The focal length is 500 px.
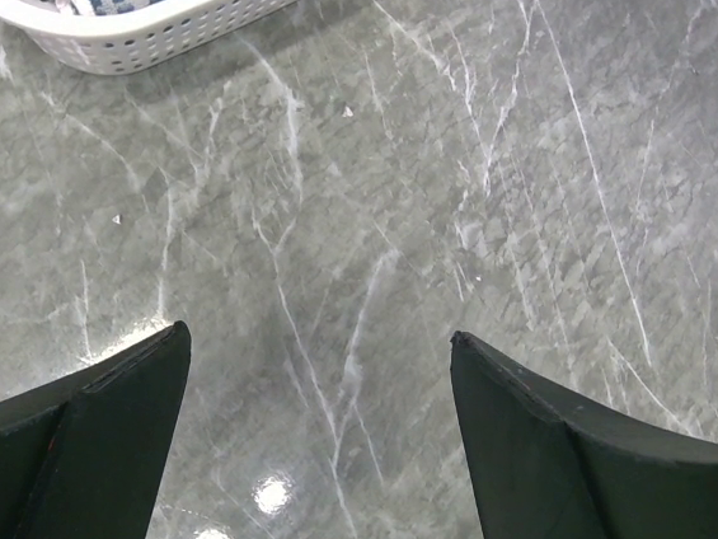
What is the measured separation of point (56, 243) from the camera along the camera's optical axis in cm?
29.5

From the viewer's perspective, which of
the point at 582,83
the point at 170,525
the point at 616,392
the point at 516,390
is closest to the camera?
the point at 516,390

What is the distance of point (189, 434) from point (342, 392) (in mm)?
101

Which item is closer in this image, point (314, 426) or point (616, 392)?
point (314, 426)

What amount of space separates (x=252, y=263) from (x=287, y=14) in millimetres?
190

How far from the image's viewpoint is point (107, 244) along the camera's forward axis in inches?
11.96

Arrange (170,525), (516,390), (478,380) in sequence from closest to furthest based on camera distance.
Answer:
(516,390) → (478,380) → (170,525)

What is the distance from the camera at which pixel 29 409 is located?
8.1 cm

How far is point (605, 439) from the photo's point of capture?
0.073m

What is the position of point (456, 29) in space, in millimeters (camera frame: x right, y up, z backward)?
(80, 197, -416)

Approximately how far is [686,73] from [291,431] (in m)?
0.497

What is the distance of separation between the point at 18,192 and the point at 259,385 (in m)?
0.190

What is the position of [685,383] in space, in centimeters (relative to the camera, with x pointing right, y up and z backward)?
(27.9, -9.8, -43.1)

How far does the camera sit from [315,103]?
14.34 inches

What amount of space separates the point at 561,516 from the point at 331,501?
0.900 ft

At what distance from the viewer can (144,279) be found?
1.008ft

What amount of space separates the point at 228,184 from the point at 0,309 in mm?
155

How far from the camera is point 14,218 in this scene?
0.290m

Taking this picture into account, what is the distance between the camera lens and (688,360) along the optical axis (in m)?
0.436

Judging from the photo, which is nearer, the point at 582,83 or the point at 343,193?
the point at 343,193

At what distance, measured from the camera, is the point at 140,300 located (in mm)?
305

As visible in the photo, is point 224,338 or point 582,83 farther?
point 582,83

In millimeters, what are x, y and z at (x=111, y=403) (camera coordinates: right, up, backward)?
(-49, -27, -96)
